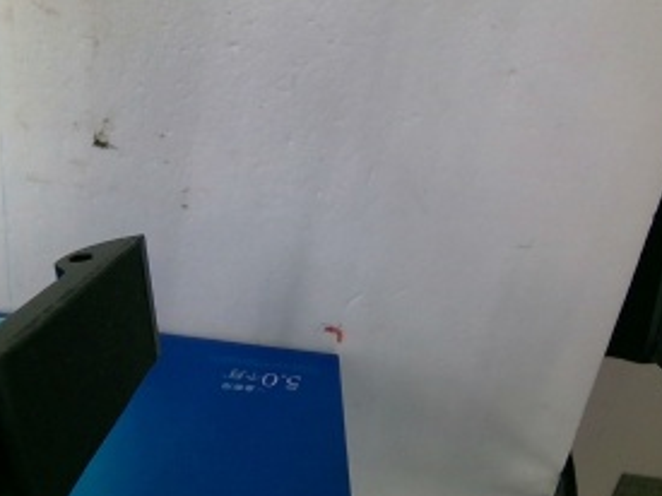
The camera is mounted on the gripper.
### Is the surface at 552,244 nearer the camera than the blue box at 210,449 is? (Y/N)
N.

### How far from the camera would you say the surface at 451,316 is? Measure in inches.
10

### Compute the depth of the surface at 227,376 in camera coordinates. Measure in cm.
23

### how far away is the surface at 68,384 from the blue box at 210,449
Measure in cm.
13

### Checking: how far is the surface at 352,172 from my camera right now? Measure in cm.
23

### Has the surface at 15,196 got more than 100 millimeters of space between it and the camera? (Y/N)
Y.

